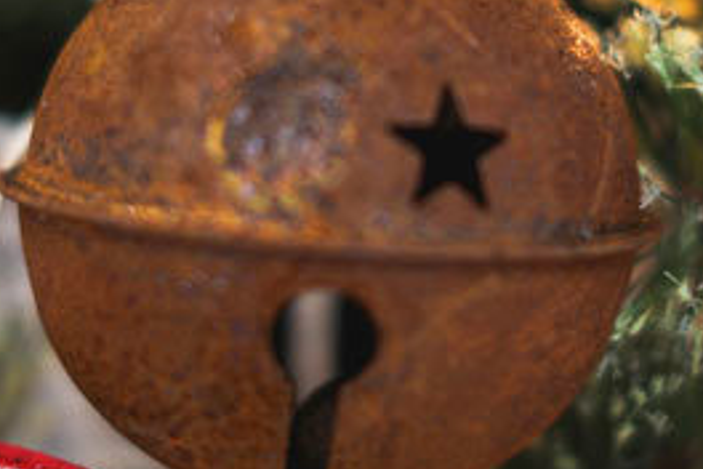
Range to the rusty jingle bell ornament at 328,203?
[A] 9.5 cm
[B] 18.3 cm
B

